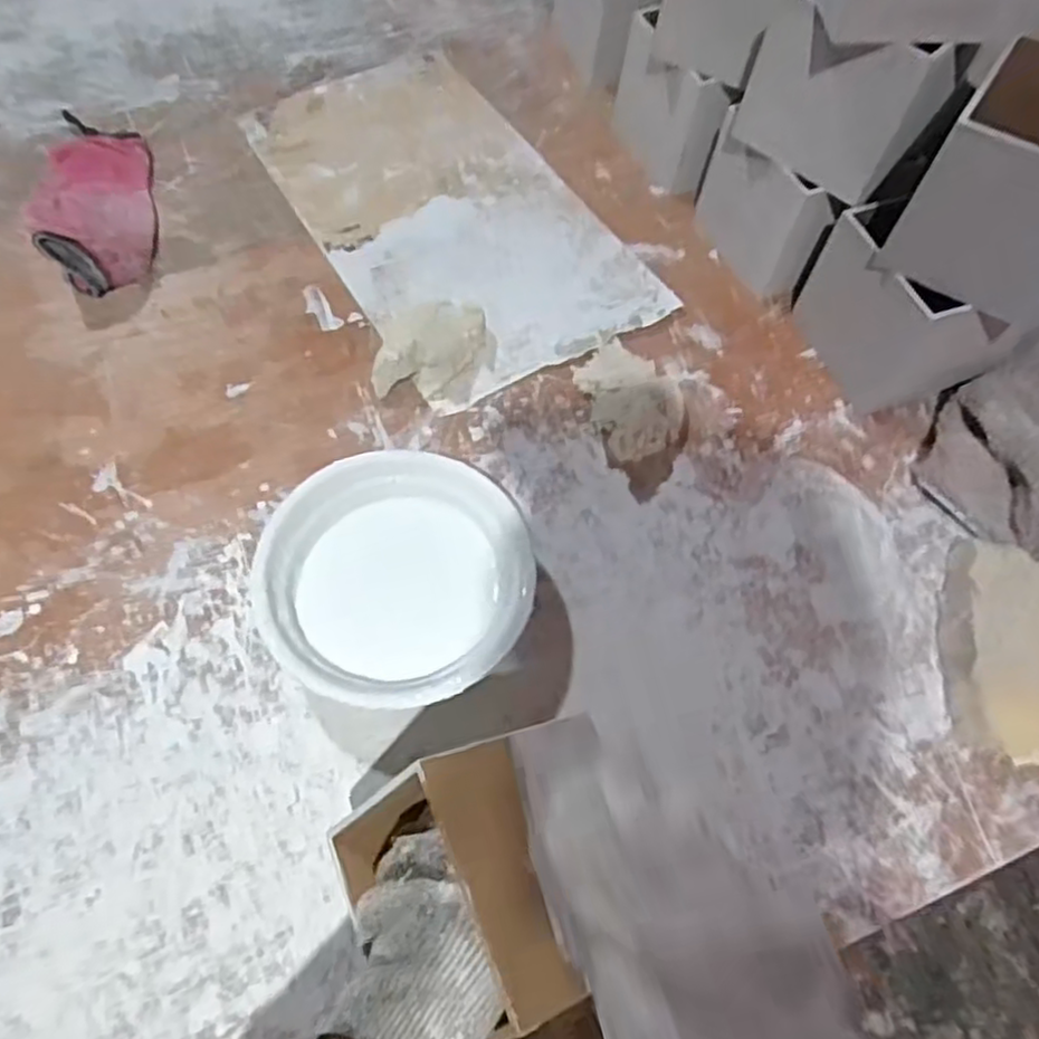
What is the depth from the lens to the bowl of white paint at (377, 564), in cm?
51.2
